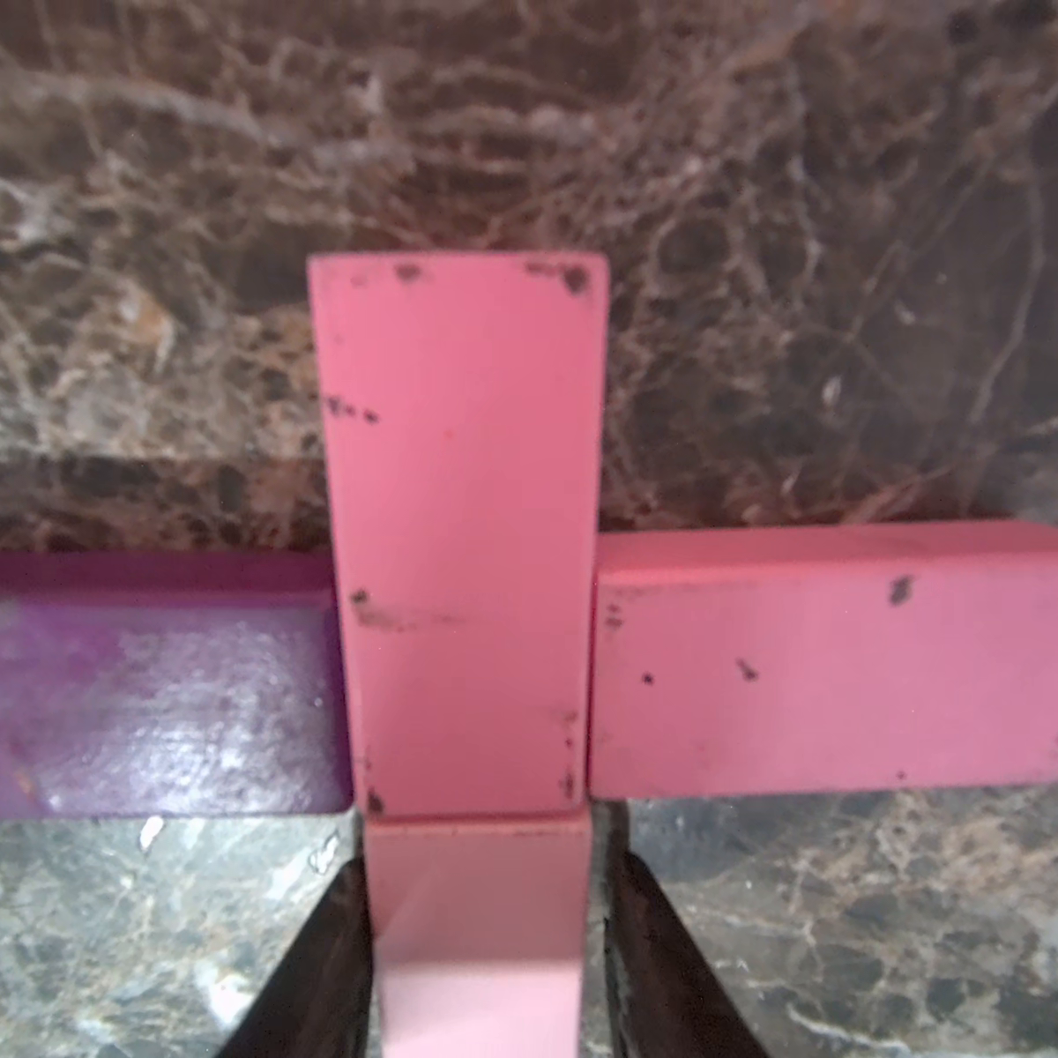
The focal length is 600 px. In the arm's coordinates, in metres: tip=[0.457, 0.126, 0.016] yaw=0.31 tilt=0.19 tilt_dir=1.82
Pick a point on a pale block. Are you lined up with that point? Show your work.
Pale block: pixel (477, 963)
Spot straight below the gripper: (490, 882)
Offset right in the picture ≈ -0.002 m
Offset up in the picture ≈ 0.001 m
Picture right, in the arm's axes = (cos(yaw), sin(yaw)) = (cos(0.31), sin(0.31)) = (0.952, 0.305)
Picture up, in the arm's axes = (-sin(yaw), cos(yaw)) = (-0.305, 0.952)
Move = offset right × picture right + offset up × picture up = -0.002 × (0.952, 0.305) + 0.001 × (-0.305, 0.952) = (-0.002, 0.000) m
Target = tip + move = (0.457, 0.126) + (-0.002, 0.000) = (0.455, 0.126) m
Distance to move = √((-0.002)² + 0.000²) = 0.002 m
Lined up (within 0.02 m)? 0.002 < 0.02, so yes
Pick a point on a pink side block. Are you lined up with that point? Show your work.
Pink side block: pixel (848, 660)
Spot straight below the gripper: (490, 882)
Offset right in the picture ≈ 0.041 m
Offset up in the picture ≈ 0.043 m
Picture right, in the arm's axes = (cos(yaw), sin(yaw)) = (cos(0.31), sin(0.31)) = (0.952, 0.305)
Picture up, in the arm's axes = (-sin(yaw), cos(yaw)) = (-0.305, 0.952)
Move = offset right × picture right + offset up × picture up = 0.041 × (0.952, 0.305) + 0.043 × (-0.305, 0.952) = (0.026, 0.053) m
Target = tip + move = (0.457, 0.126) + (0.026, 0.053) = (0.483, 0.179) m
Distance to move = √(0.026² + 0.053²) = 0.059 m
Lined up (within 0.02 m)? 0.059 ≥ 0.02, so no
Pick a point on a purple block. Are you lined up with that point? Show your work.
Purple block: pixel (86, 688)
Spot straight below the gripper: (490, 882)
Offset right in the picture ≈ -0.048 m
Offset up in the picture ≈ 0.041 m
Picture right, in the arm's axes = (cos(yaw), sin(yaw)) = (cos(0.31), sin(0.31)) = (0.952, 0.305)
Picture up, in the arm's axes = (-sin(yaw), cos(yaw)) = (-0.305, 0.952)
Move = offset right × picture right + offset up × picture up = -0.048 × (0.952, 0.305) + 0.041 × (-0.305, 0.952) = (-0.058, 0.024) m
Target = tip + move = (0.457, 0.126) + (-0.058, 0.024) = (0.399, 0.150) m
Distance to move = √((-0.058)² + 0.024²) = 0.063 m
Lined up (within 0.02 m)? 0.063 ≥ 0.02, so no
